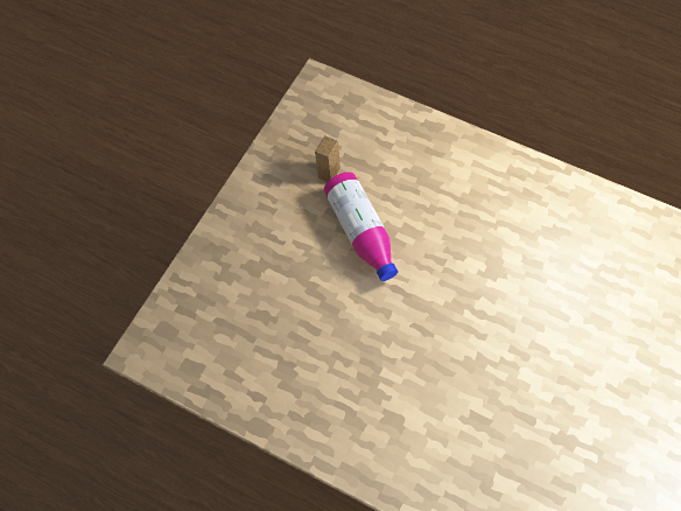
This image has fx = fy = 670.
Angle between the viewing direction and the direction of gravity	25°
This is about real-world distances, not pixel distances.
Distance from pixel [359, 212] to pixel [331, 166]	0.101 m
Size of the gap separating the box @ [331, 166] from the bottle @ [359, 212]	0.021 m
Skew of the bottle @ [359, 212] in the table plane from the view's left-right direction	65°
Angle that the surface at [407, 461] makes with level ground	0°
